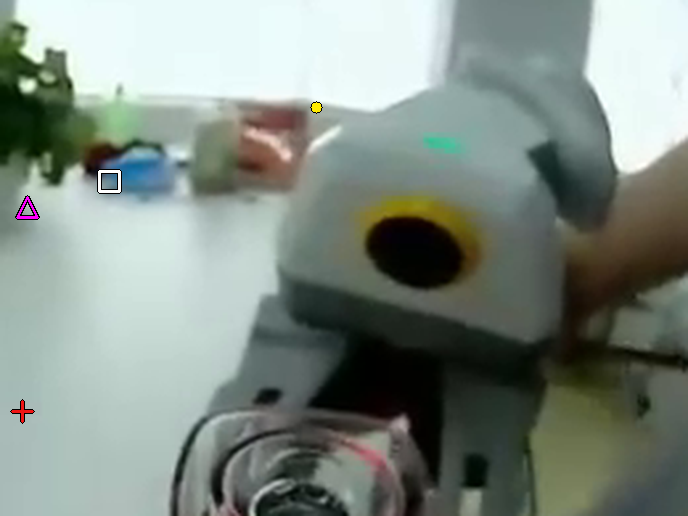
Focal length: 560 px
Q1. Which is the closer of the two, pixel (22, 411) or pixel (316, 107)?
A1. It's pixel (22, 411).

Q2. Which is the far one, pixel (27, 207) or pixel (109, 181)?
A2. Pixel (109, 181), by depth.

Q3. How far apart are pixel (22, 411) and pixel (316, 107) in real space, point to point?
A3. Close to 6.9 feet.

